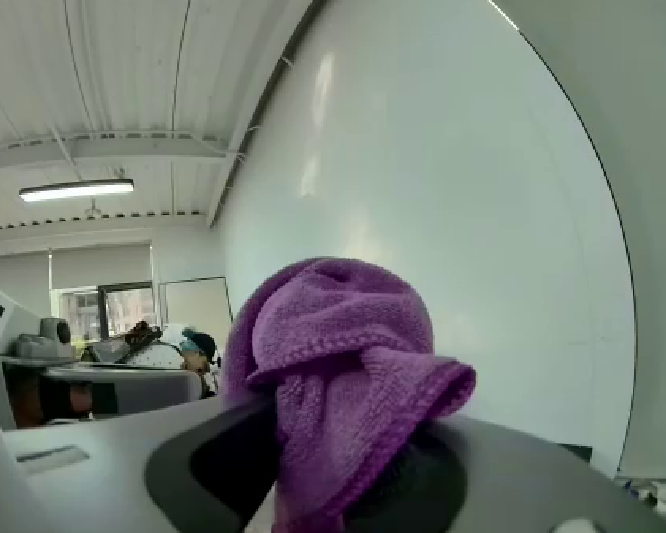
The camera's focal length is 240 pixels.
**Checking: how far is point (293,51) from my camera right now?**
129.6 cm.

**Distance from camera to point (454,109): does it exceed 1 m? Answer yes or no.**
No.

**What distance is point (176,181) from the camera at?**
257.5 cm.

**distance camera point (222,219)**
322.5 cm.

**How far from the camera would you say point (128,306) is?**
297.6 cm.

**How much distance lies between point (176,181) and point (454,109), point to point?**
311.0 cm.

